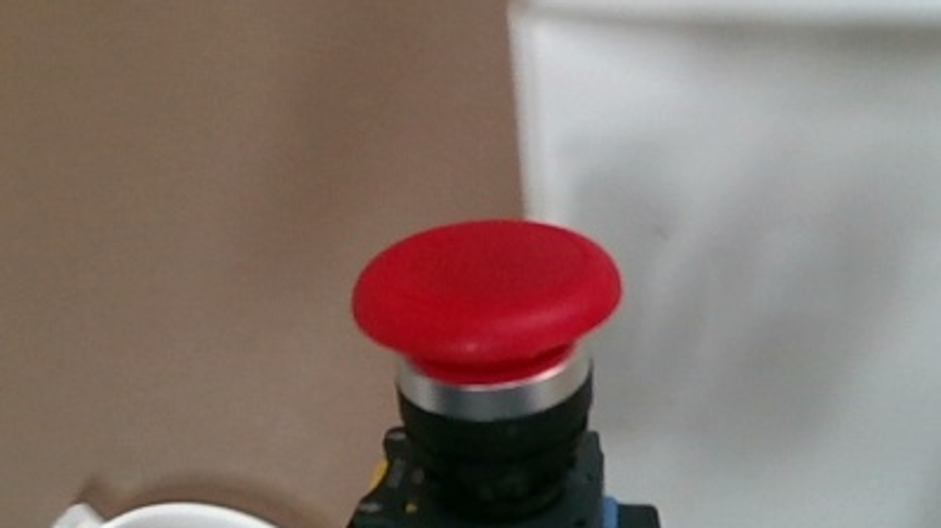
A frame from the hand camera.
[request] In the real world, how wide is the red-capped button? Answer in a sentence.
[reply] The red-capped button is roughly 3.9 centimetres across.
[request] Looking at this photo, what's the depth of the red-capped button? Answer in a sentence.
[reply] Seen from the camera, the red-capped button lies at a depth of 13.1 centimetres.
